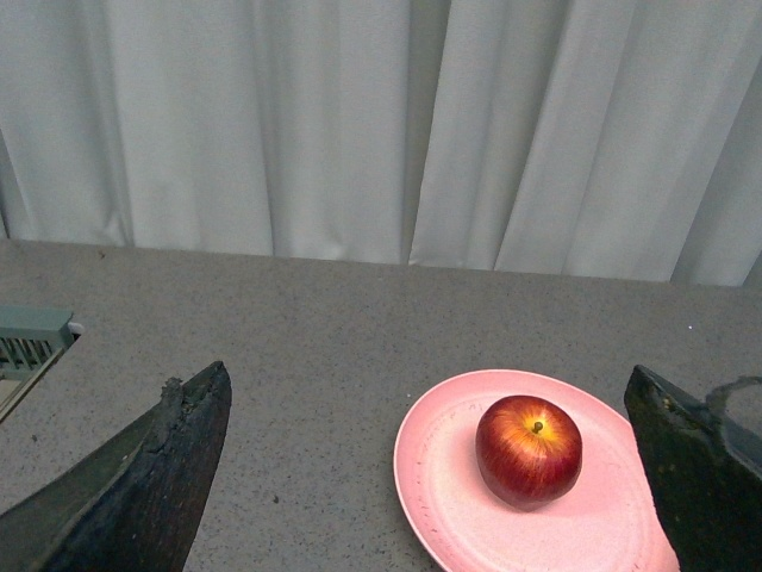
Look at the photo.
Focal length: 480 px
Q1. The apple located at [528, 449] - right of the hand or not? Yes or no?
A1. Yes.

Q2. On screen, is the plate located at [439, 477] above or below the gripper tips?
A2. Below.

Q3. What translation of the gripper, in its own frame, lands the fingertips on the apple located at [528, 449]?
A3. 9.7cm right / 20.2cm down / 16.1cm forward.

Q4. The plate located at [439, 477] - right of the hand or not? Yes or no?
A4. Yes.

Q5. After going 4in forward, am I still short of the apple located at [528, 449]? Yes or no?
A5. Yes.

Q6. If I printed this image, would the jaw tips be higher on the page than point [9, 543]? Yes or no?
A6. Yes.

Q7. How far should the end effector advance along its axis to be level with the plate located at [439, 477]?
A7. 18.5cm.

